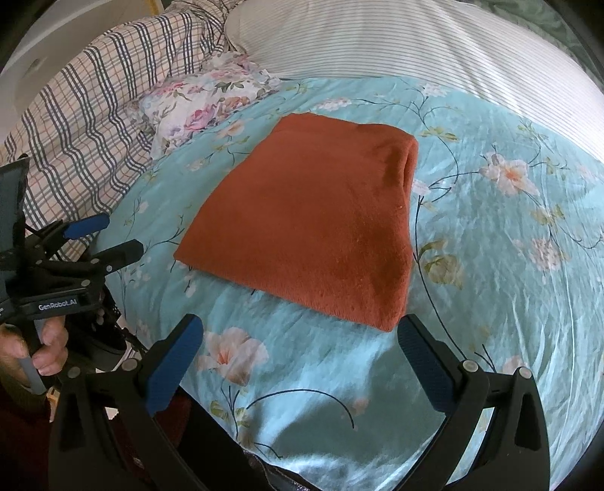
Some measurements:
> how much deeper in the frame is the spot at pixel (247, 162) than the spot at pixel (173, 377)
In millimetres, please.
About 228 mm
> Estimate the camera's range to the spot at pixel (157, 179). In millimetres, please.
About 451 mm
> does the spot at pixel (134, 171) sit closer to the lens than the spot at pixel (348, 321) does
No
> For my depth test, please say which of the spot at pixel (412, 303) and the spot at pixel (354, 405) is the farther object.
The spot at pixel (412, 303)
> What is the true 3D distance from the spot at pixel (412, 303) to the spot at pixel (134, 171)? In millimetres, please.
About 671 mm
